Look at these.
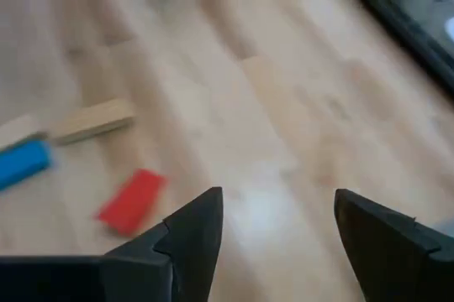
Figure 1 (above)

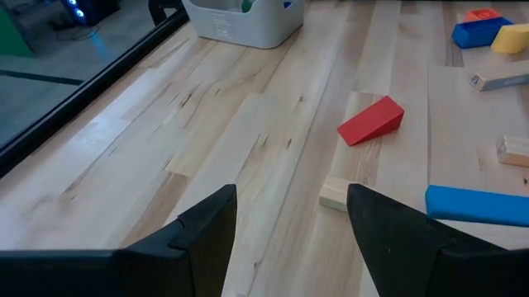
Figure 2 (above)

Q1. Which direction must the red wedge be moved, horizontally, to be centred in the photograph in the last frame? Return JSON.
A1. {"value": "left"}

